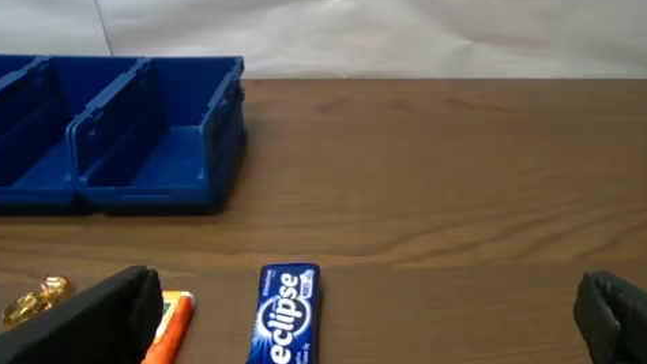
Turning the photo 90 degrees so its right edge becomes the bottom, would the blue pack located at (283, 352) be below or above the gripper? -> Above
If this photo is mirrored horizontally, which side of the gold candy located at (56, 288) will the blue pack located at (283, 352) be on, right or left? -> Left
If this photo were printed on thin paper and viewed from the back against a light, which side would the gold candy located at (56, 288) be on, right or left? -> Right
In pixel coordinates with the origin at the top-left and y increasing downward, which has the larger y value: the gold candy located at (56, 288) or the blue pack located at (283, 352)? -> The blue pack
